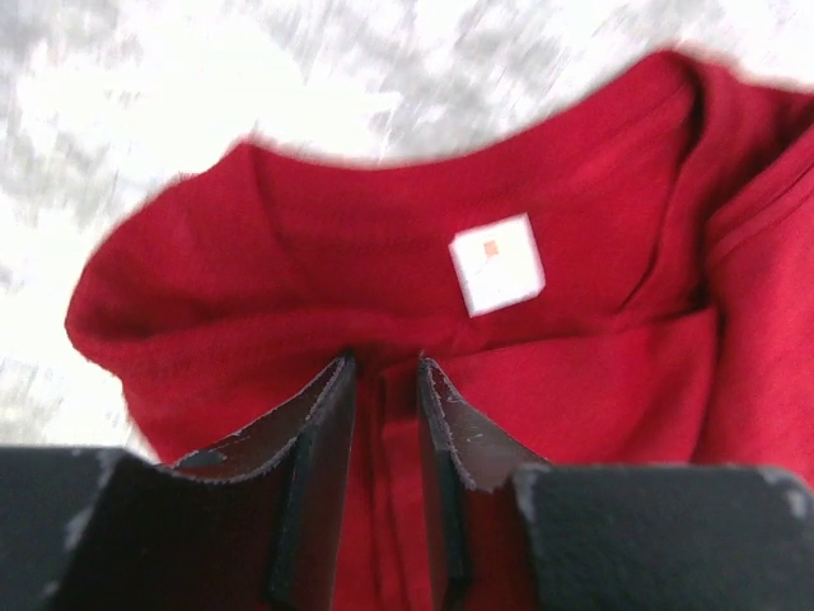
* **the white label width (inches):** 1.2
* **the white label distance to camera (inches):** 6.6
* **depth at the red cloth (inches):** 6.9
